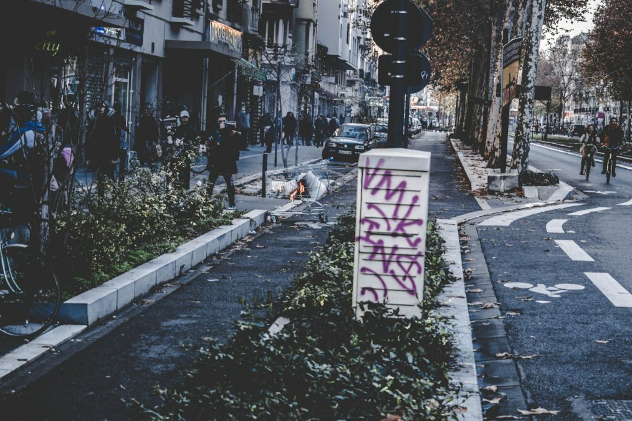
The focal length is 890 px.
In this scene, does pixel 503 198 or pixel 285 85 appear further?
pixel 285 85

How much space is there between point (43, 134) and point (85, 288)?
5.05 ft

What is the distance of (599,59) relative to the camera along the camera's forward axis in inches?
2304

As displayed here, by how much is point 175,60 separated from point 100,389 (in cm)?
2789

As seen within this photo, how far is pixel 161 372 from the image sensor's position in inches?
237

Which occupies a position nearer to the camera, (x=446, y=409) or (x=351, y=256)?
(x=446, y=409)

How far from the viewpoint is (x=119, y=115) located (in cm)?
1766

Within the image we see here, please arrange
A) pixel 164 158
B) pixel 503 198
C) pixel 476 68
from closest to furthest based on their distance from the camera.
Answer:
pixel 164 158 < pixel 503 198 < pixel 476 68

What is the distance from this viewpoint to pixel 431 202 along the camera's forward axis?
772 inches

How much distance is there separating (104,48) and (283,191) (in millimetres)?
8421

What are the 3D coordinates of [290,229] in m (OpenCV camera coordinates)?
(-0.41, 0.30, 14.15)

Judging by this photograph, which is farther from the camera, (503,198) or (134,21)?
(134,21)

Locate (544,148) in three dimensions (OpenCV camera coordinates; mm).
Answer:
(15795, -4288, 61317)

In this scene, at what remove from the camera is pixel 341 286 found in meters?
7.11

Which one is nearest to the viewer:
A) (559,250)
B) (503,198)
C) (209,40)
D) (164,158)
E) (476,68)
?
(559,250)

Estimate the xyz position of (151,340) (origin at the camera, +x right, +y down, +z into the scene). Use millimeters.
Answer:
(-1285, 1013, 6909)

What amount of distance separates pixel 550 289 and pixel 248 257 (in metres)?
3.82

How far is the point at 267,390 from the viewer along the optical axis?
14.2ft

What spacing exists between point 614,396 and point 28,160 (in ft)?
16.9

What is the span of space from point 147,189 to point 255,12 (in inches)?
1297

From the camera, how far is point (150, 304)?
8187 mm

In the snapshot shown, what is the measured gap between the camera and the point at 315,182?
607 inches

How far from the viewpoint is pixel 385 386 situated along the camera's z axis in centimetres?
460
